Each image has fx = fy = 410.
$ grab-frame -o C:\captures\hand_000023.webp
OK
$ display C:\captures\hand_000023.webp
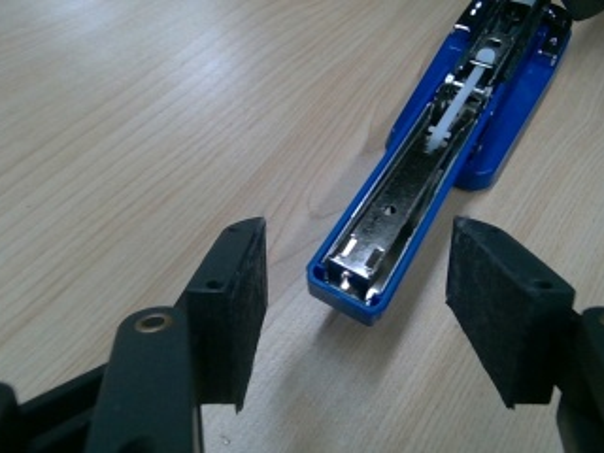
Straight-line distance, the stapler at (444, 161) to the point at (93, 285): 5.5 inches.
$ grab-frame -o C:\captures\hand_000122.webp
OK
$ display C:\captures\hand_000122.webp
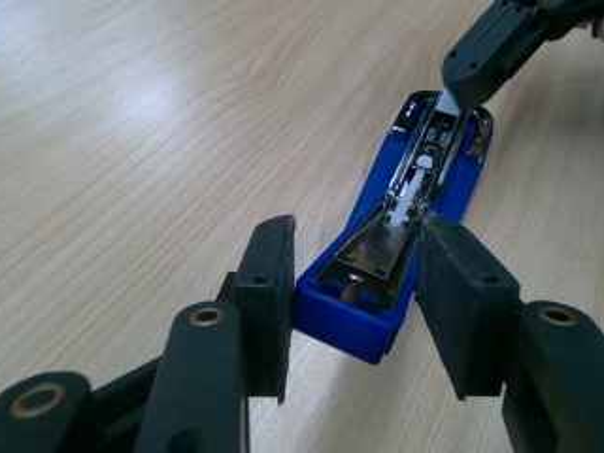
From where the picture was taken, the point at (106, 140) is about 9.9 inches away.
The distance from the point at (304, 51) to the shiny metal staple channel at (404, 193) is 6.9 inches.
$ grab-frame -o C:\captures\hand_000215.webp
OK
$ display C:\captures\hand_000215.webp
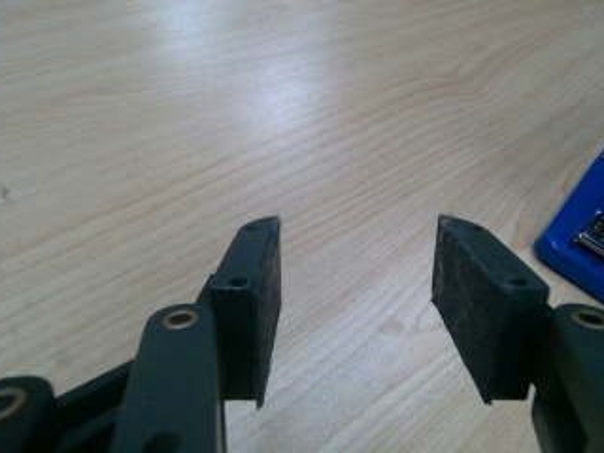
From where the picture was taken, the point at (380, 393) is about 5.9 inches away.
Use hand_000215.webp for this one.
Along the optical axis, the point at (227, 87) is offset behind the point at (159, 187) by 2.4 inches.
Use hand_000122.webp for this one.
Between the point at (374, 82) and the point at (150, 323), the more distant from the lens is the point at (374, 82).
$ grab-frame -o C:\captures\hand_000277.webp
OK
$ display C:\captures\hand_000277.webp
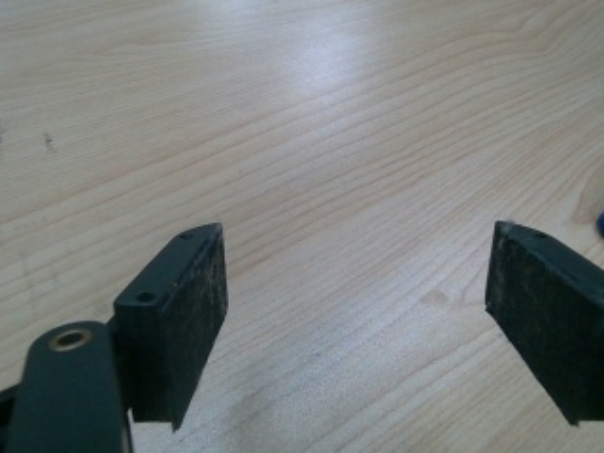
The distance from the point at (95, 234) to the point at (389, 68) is 7.2 inches.
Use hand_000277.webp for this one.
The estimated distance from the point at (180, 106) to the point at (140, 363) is 6.9 inches.
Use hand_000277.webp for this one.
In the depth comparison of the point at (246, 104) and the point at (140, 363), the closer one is the point at (140, 363).
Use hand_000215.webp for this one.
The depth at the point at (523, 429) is 5.6 inches.
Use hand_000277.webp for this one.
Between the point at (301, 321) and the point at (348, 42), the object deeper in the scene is the point at (348, 42).
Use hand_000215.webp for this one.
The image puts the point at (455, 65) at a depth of 12.1 inches.
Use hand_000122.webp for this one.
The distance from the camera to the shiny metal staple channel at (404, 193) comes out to 7.3 inches.
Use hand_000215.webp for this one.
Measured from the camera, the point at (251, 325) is 3.0 inches away.
